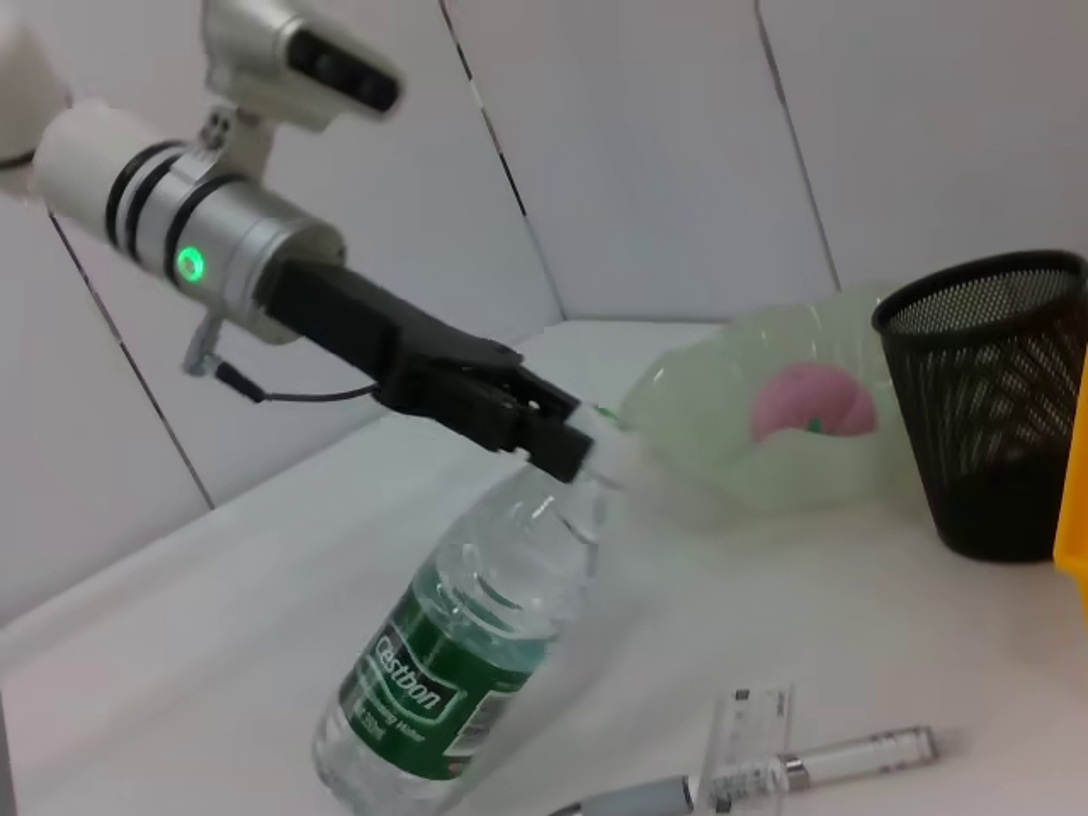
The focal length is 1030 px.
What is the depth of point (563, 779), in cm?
40.5
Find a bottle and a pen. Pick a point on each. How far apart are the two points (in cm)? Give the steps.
Bottle: at (485, 607), depth ≈ 37.5 cm
Pen: at (889, 752), depth ≈ 34.6 cm
Difference in the image plane ≈ 14.3 cm
Depth difference = 37.5 - 34.6 = 2.9 cm
Total distance = sqrt(difference in the image plane^2 + depth difference^2) = sqrt(14.3^2 + 2.9^2) = 14.6 cm
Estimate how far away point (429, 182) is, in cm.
101.1
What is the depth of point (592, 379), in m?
0.88
